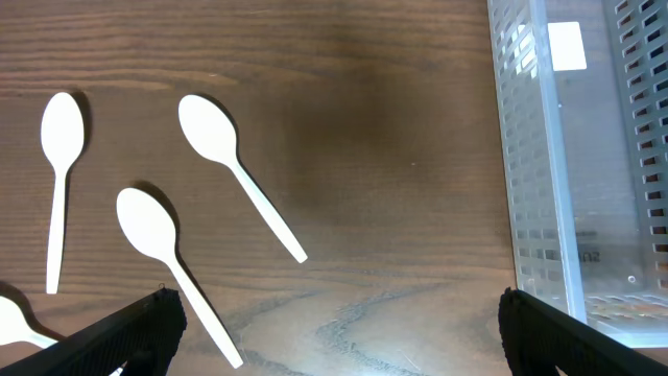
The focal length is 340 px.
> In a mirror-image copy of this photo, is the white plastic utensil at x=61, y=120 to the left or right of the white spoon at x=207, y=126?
Right.
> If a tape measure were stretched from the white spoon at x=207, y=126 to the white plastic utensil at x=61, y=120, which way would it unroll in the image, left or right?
Left.
